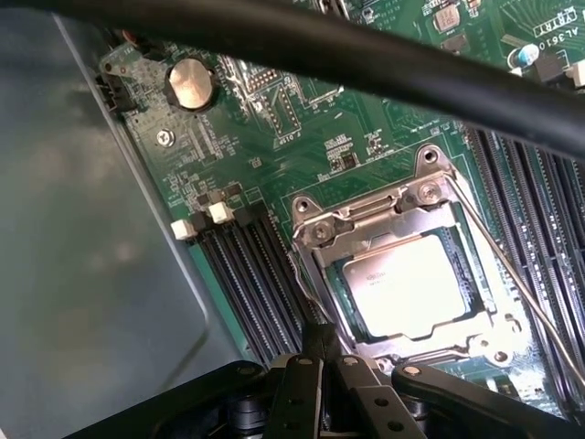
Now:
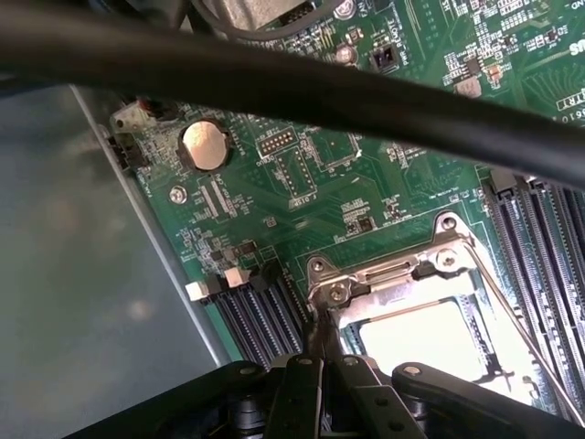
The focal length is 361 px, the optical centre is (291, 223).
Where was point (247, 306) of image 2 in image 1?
[232, 247]
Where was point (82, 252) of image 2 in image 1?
[67, 179]
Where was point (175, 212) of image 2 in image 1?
[162, 156]
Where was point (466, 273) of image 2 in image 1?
[447, 204]
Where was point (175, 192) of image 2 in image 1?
[163, 135]
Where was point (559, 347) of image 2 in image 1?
[541, 282]
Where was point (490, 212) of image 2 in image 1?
[470, 144]
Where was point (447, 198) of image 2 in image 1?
[428, 131]
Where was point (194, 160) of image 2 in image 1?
[180, 99]
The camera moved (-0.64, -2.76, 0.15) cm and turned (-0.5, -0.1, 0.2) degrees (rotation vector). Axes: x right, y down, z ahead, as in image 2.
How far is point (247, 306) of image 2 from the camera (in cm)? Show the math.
Match in image 1: (232, 247)
Lens distortion: small
Without the rotation = (232, 247) rotated by (0.5, 0.1, -0.2) degrees = (233, 244)
Disparity in y = 244 - 306 = -62 px
Pixels from centre = 244 - 223 = 21 px
Depth = (focal length * move down - pixels from centre * move ahead) / disparity = (361 * (-2.76) - 21 * 0.15) / (-62) = (-996.36 - 3.15) / (-62) = -999.51 / (-62) = 16.1 cm
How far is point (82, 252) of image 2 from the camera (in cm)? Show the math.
Match in image 1: (67, 179)
Lens distortion: small
Without the rotation = (67, 179) rotated by (0.5, 0.1, -0.2) degrees = (67, 177)
Disparity in y = 177 - 252 = -75 px
Pixels from centre = 177 - 223 = -46 px
Depth = (focal length * move down - pixels from centre * move ahead) / disparity = (361 * (-2.76) - (-46) * 0.15) / (-75) = (-996.36 - (-6.9)) / (-75) = -989.46 / (-75) = 13.2 cm
